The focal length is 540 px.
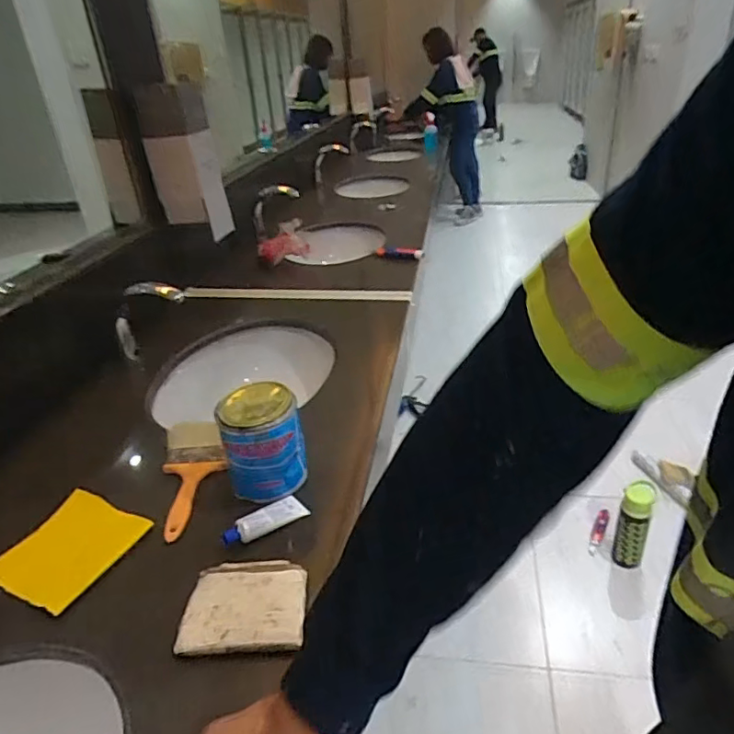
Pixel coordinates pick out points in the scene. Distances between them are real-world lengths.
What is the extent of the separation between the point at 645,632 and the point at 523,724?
0.437 meters

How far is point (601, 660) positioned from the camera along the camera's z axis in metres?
1.455

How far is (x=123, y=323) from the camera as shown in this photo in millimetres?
1054

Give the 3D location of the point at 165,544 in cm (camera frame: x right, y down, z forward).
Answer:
(-25.5, 22.5, 70.4)

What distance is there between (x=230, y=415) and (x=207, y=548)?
17.5cm

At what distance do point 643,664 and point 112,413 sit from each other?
4.694 feet

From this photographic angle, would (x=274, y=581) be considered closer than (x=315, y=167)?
Yes

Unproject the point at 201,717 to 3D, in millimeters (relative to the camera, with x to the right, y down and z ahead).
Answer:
(-157, 334, 531)

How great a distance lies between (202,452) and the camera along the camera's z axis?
835 mm

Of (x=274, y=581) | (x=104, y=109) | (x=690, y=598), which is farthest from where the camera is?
(x=104, y=109)

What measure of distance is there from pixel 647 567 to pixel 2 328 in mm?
1656

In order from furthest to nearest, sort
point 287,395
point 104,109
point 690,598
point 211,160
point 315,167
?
1. point 315,167
2. point 211,160
3. point 104,109
4. point 287,395
5. point 690,598

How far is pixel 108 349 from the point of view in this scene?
1.100m

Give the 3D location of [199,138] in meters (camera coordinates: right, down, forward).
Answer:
(-0.377, -0.515, 1.234)

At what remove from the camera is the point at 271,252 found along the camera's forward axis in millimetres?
1562

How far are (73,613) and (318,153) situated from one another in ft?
7.082

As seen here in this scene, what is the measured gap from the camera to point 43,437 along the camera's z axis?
99.4 cm

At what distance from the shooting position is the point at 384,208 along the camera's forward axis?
6.948ft

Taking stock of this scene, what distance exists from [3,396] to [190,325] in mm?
410

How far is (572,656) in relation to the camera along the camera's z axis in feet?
4.811

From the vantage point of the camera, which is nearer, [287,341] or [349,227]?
[287,341]

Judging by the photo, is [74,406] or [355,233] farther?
[355,233]

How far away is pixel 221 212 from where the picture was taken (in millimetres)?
1352
